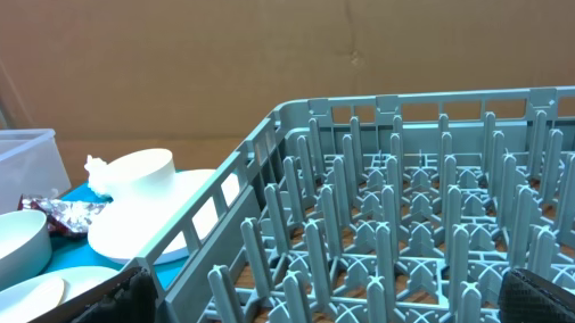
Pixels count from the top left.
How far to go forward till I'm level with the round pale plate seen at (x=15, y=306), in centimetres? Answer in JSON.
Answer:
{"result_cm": 17.9}
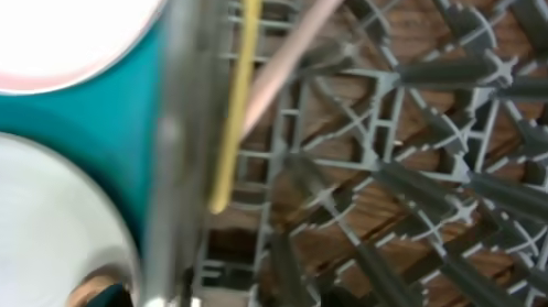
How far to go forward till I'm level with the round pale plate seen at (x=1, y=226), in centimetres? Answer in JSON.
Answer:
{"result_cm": 12.5}
